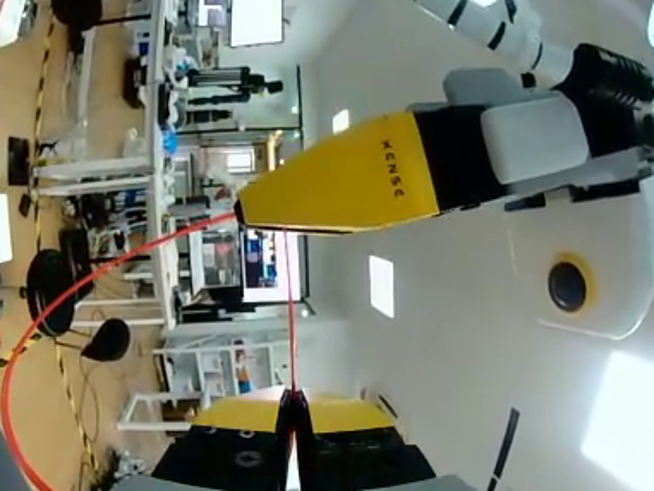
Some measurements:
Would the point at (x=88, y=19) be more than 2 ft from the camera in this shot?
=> Yes
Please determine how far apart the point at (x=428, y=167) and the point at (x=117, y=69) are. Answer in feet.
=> 12.5
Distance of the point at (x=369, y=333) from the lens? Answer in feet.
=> 13.8
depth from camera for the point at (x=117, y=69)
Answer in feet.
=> 9.2
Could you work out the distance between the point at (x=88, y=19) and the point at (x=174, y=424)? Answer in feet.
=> 9.1
